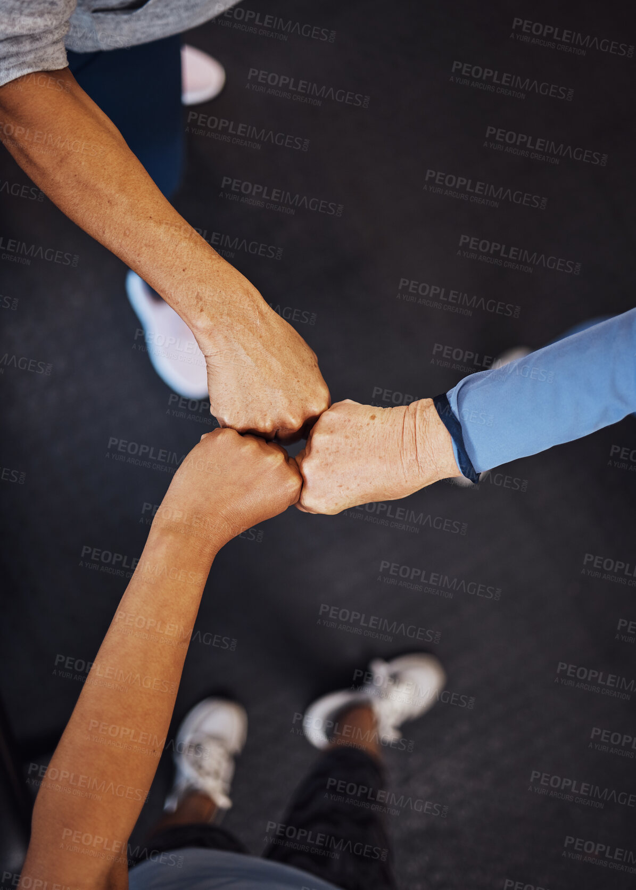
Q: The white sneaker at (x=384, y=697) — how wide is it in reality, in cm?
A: 11.4 cm
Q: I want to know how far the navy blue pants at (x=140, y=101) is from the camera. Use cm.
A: 74.0 cm
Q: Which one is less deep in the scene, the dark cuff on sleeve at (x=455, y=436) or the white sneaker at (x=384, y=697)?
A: The dark cuff on sleeve
